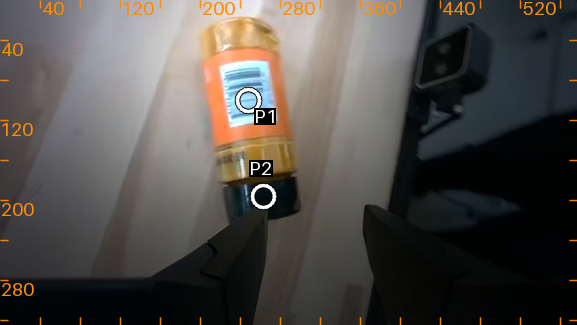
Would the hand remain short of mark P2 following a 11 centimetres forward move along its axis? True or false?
false
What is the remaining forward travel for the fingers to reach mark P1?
6.1 centimetres
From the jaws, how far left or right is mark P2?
left by 2.5 centimetres
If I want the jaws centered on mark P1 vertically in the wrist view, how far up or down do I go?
up by 3.5 centimetres
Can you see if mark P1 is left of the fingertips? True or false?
true
